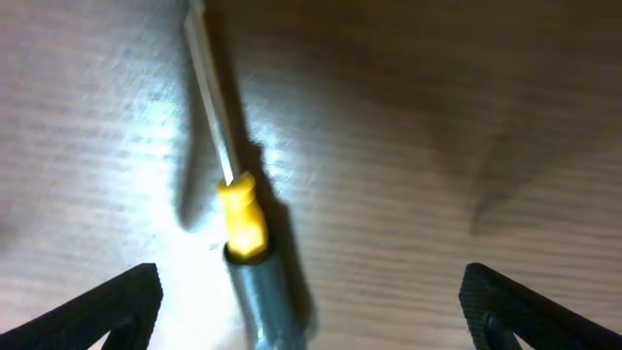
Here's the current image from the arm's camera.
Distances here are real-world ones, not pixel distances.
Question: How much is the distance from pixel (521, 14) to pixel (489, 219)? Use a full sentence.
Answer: Pixel (489, 219) lies at a distance from pixel (521, 14) of about 6.2 cm.

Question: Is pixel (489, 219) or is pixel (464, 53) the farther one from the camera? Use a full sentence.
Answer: Depth comparison of pixel (489, 219) and pixel (464, 53): the farther is pixel (489, 219).

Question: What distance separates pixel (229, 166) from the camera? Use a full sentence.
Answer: Pixel (229, 166) lies at roughly 9.1 cm from the camera.

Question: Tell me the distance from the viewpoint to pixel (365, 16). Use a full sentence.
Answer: Pixel (365, 16) is at a depth of 7.4 cm.

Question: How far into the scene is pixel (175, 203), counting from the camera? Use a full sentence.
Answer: The estimated depth of pixel (175, 203) from the camera is 10.4 cm.

